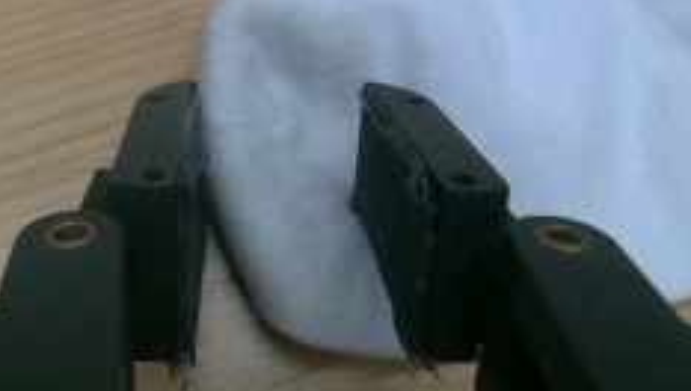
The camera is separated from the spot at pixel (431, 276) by 76 mm.
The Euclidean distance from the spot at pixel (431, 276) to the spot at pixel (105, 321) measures 37 mm.
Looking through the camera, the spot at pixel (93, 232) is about 66 mm away.
